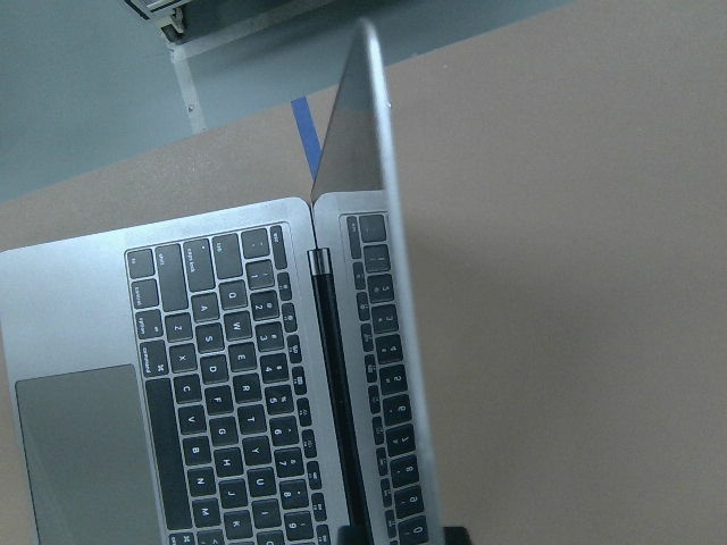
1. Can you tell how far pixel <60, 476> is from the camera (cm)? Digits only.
33.5
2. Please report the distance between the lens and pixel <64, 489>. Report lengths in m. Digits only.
0.335
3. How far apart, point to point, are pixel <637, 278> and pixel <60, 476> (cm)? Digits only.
37.4
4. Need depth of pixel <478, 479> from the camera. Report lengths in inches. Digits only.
12.4
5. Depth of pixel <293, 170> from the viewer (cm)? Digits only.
32.6
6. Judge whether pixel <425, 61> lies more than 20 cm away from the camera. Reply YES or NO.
YES.
